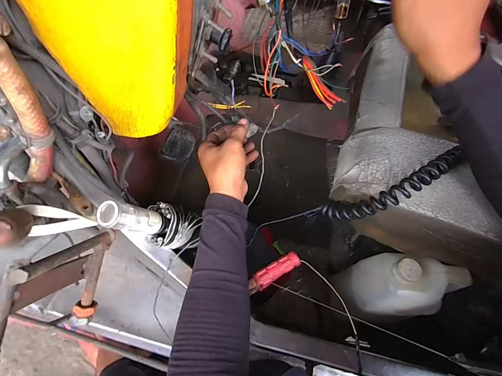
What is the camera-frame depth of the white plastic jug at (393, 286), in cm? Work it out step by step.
Opposite edges: (340, 294), (470, 273)
True size parallel to the image plane ≈ 20.8 cm
Apparent size = √((470 - 340)² + (294 - 273)²) = 132 px
Focal length ≈ 260 px
Distance = focal length × true size / apparent size = 260 × 20.8 / 132 = 41.0 cm
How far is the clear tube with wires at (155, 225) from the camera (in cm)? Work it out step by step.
Opposite edges: (99, 205), (198, 239)
True size parallel to the image plane ≈ 14.4 cm
Apparent size = √((198 - 99)² + (239 - 205)²) = 105 px
Distance = focal length × true size / apparent size = 260 × 14.4 / 105 = 35.7 cm
